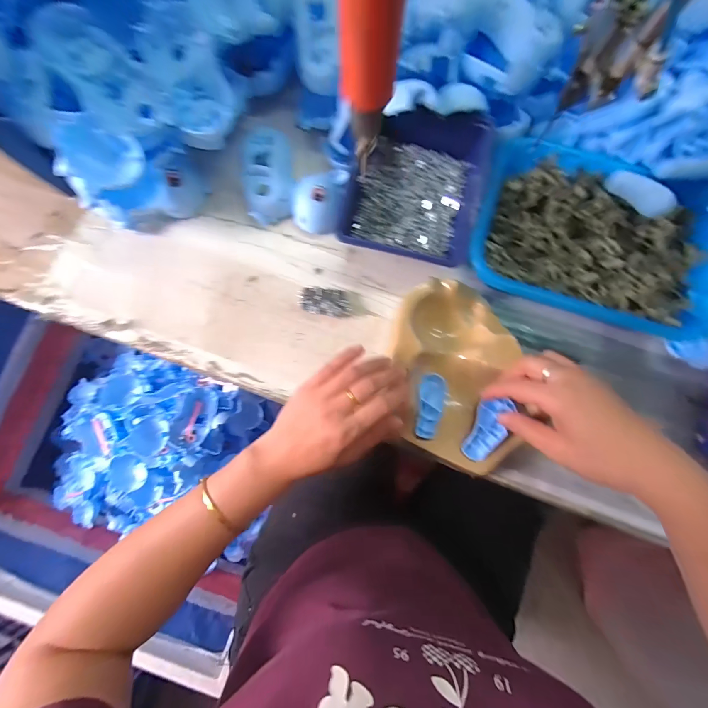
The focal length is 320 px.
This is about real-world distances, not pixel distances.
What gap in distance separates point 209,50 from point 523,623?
53.07 inches

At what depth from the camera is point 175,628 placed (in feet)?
2.006

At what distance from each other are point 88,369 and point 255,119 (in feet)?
3.371

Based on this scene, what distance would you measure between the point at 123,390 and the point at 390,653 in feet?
2.099

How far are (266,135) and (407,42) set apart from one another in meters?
0.187

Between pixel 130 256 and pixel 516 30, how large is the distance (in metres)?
0.489

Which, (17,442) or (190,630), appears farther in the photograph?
(17,442)

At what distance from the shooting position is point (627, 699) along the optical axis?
0.852 metres

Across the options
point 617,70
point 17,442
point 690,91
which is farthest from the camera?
point 17,442

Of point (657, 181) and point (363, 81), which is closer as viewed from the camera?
point (363, 81)

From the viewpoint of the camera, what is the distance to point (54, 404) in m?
0.952

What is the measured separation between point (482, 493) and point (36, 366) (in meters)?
1.144

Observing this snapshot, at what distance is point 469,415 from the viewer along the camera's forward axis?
0.327 metres

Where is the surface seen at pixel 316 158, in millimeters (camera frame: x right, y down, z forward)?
(-47, -250, 408)

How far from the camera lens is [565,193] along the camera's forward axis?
35.4cm

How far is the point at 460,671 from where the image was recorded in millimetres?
191

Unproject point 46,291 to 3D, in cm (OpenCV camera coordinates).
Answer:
(-36.6, -7.5, 38.0)

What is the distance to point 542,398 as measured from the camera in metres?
0.260

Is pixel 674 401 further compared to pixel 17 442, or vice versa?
pixel 17 442

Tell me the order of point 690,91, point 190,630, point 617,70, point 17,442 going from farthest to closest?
point 17,442 > point 190,630 > point 690,91 > point 617,70

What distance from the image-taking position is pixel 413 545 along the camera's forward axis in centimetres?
40.3

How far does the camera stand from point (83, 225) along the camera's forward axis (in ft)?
1.327

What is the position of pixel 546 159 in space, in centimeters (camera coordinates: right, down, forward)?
(21.5, -21.6, 35.6)
